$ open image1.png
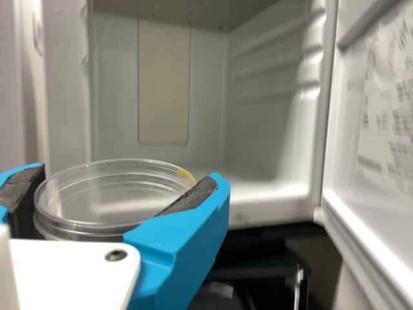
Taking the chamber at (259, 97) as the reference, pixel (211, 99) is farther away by twelve centimetres.
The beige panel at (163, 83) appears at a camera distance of fifty-seven centimetres.
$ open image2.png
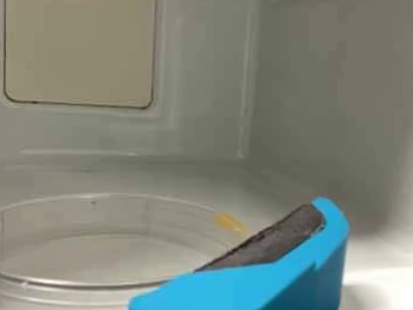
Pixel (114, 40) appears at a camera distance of forty-one centimetres.
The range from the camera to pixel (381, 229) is twenty-six centimetres.
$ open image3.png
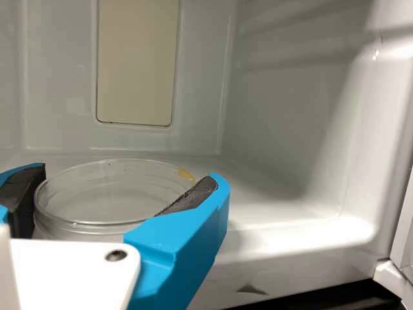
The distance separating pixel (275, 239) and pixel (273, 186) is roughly twelve centimetres.
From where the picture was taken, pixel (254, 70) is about thirty-seven centimetres away.
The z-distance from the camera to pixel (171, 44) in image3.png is forty centimetres.
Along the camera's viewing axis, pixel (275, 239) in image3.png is nineteen centimetres out.
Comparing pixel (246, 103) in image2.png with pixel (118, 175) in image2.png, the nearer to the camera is pixel (118, 175) in image2.png.
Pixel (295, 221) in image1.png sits thirty-seven centimetres from the camera.
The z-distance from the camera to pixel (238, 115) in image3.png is forty-one centimetres.
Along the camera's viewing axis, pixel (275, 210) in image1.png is thirty-six centimetres out.
